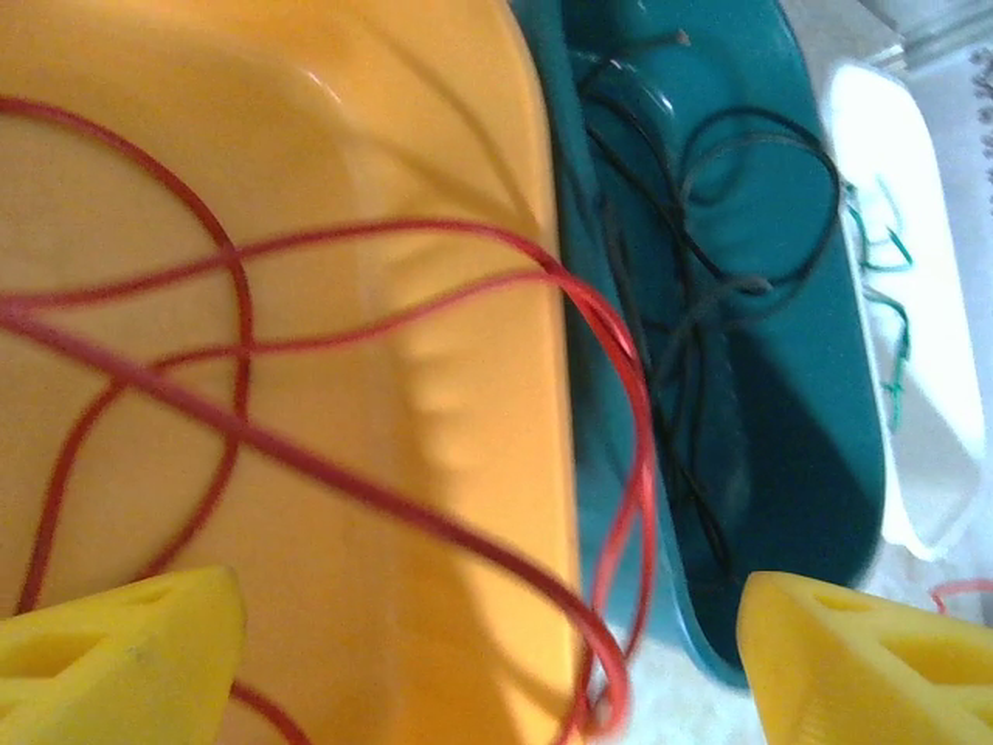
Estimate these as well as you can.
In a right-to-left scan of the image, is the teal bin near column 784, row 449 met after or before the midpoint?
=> before
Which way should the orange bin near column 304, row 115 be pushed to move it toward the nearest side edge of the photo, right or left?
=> left
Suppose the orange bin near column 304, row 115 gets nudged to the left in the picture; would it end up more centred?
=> no
